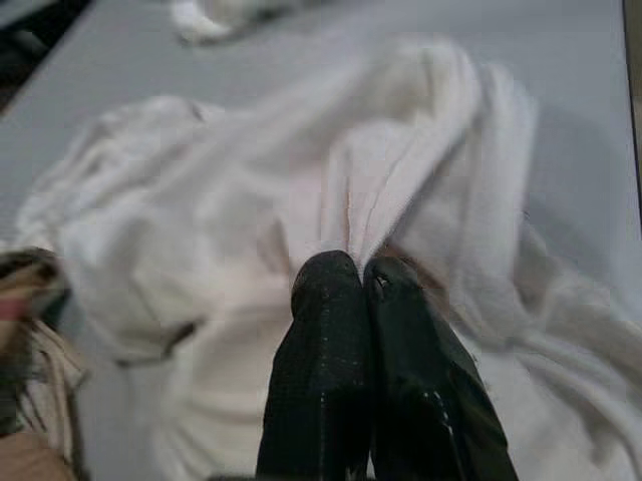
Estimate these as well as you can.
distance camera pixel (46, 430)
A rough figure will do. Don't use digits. twenty-one centimetres
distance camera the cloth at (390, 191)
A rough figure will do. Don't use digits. eleven centimetres
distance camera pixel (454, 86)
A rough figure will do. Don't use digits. fourteen centimetres
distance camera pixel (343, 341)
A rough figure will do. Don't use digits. six centimetres
